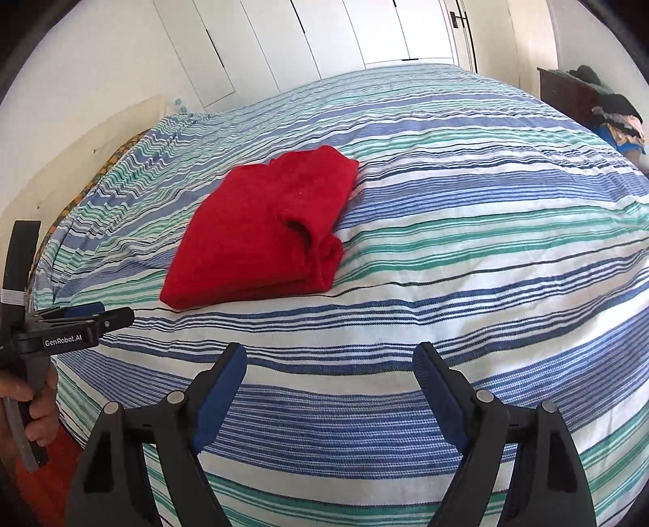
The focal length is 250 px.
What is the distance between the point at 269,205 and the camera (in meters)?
0.223

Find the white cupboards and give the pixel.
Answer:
(324, 36)

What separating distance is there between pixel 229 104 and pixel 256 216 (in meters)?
2.424

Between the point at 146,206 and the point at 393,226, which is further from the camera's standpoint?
the point at 146,206

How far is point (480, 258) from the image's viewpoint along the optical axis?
0.155m

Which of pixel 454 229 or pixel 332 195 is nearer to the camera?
pixel 454 229

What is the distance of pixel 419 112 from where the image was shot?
1.235 feet

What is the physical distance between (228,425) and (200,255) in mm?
163

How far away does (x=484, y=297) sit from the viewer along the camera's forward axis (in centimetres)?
13.6

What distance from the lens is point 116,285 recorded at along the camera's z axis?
33.8cm

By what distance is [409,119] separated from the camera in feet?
1.156

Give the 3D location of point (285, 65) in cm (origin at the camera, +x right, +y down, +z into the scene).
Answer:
(-36.0, -183.5, 154.9)

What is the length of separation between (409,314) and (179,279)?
0.214 m

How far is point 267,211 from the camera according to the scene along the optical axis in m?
0.217

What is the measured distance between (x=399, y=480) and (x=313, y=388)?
0.238 ft

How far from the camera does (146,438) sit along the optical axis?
0.052 metres

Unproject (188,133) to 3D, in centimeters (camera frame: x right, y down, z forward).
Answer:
(-72.0, -74.5, 99.0)

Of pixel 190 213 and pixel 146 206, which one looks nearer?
pixel 190 213
